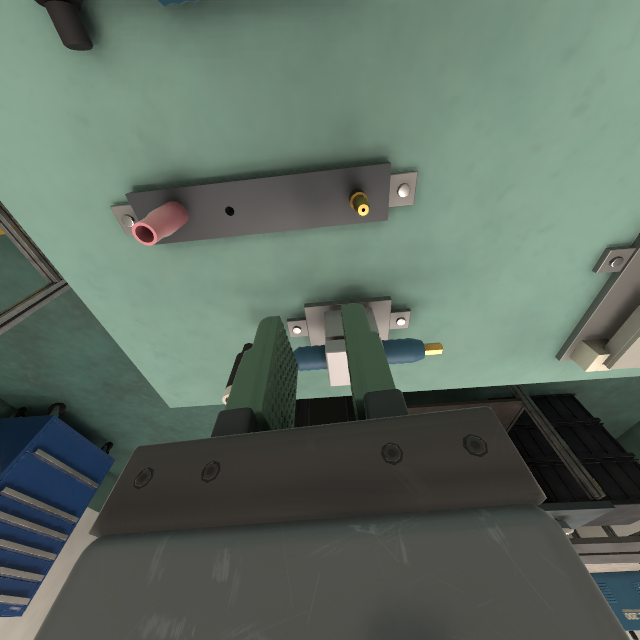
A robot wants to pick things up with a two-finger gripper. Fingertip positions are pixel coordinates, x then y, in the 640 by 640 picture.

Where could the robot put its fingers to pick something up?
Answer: [[236, 160], [258, 244]]

